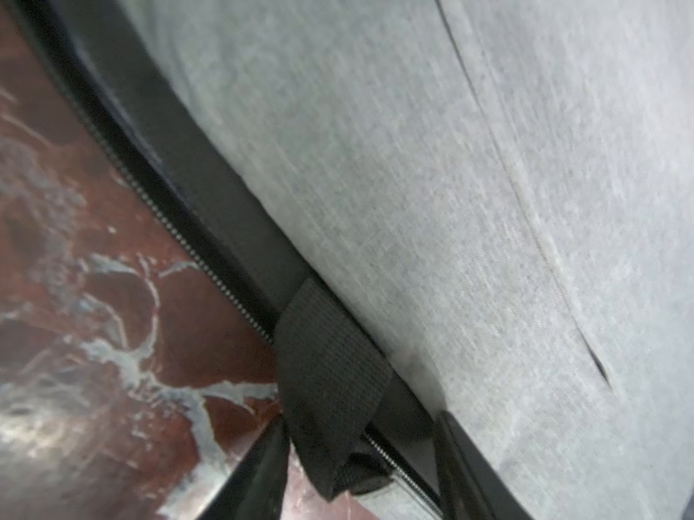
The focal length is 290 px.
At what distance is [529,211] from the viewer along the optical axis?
0.298ft

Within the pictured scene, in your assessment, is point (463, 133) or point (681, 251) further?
point (681, 251)

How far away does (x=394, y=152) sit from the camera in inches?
2.87

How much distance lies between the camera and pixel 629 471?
143 millimetres

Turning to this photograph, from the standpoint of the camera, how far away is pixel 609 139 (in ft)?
0.35

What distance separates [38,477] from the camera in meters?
0.08

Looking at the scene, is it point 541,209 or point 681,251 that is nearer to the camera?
point 541,209

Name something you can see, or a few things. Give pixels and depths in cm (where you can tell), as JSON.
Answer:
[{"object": "black webbing strap", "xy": [328, 356]}, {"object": "zipper teeth", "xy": [156, 210], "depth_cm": 8.5}]

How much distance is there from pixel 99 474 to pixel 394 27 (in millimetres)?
134

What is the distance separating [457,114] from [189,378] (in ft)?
0.35

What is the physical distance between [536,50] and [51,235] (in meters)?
0.14

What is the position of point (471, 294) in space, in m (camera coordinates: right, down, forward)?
(0.039, 0.010, 0.088)

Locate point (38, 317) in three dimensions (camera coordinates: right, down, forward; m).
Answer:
(-0.078, 0.014, 0.078)

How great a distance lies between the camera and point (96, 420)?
0.273 ft

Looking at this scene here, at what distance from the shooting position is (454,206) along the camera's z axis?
8.0 centimetres

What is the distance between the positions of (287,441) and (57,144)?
0.10 m

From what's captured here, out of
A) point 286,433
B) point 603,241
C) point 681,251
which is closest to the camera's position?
point 286,433

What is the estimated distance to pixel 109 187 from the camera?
0.273 ft
